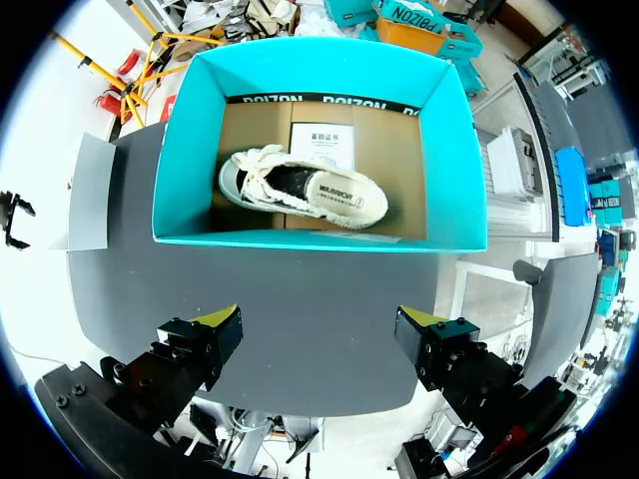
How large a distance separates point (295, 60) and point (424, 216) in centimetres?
34.1

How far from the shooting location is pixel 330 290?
0.348 metres

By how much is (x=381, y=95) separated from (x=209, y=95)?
0.301 meters

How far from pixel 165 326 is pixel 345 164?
34.3 centimetres

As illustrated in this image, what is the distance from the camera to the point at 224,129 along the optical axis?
337 mm

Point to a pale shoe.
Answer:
[301, 191]

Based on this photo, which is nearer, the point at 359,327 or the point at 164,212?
the point at 164,212

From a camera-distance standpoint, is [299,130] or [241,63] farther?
[299,130]

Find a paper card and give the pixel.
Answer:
[321,145]

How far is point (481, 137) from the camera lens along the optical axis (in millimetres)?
448

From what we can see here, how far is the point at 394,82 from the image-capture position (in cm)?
26.5

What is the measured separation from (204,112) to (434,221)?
42.5 cm

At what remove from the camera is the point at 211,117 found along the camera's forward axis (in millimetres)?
288

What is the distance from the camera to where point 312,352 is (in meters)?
0.350

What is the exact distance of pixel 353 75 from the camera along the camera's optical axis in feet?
0.866

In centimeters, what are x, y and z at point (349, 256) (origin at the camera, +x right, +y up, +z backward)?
(4.9, -3.3, -34.7)

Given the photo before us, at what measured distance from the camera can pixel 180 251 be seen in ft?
1.133

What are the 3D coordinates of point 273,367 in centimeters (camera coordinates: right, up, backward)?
(-9.3, -25.6, -35.0)

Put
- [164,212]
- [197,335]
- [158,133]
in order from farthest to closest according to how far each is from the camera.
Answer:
[158,133] → [164,212] → [197,335]
